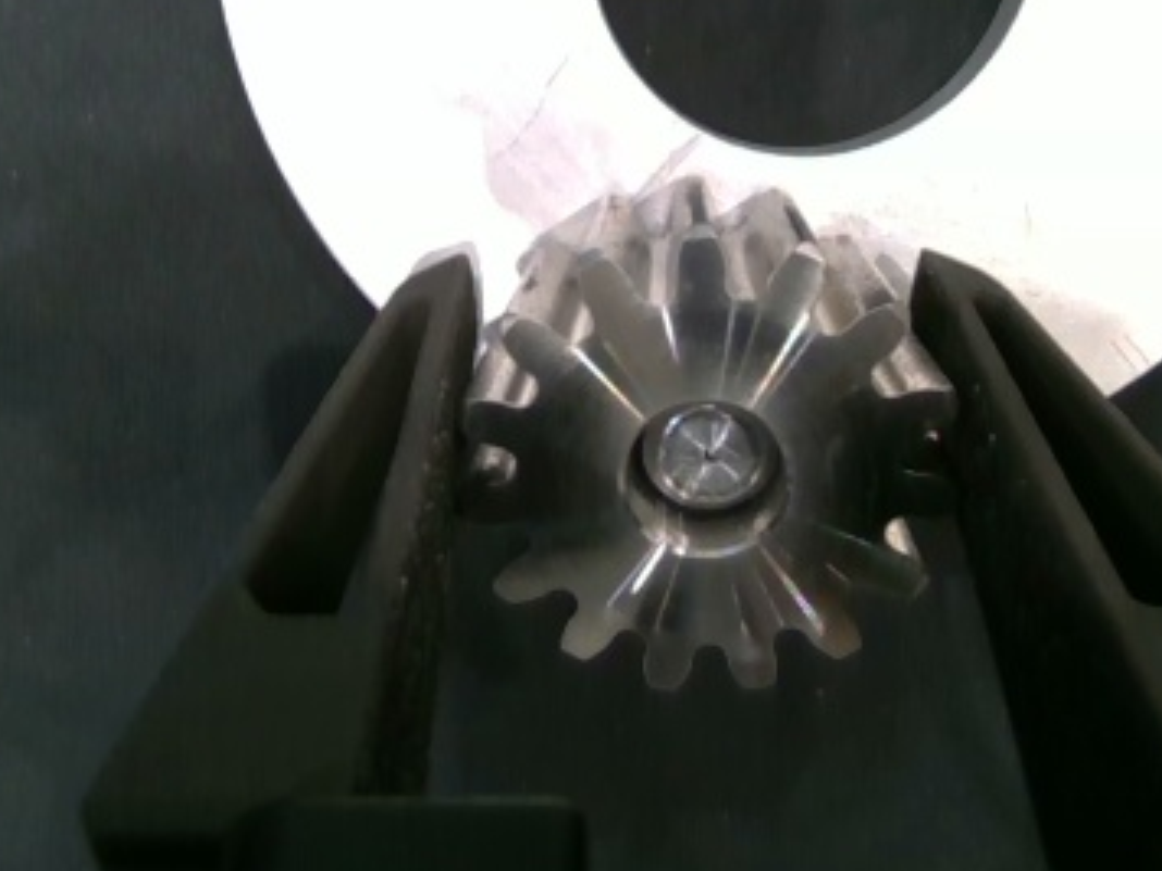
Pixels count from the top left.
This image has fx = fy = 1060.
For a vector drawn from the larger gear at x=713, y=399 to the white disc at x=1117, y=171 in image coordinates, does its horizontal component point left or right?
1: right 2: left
1
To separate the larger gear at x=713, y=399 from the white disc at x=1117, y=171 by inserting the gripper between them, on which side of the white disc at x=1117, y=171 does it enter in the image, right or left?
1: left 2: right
1
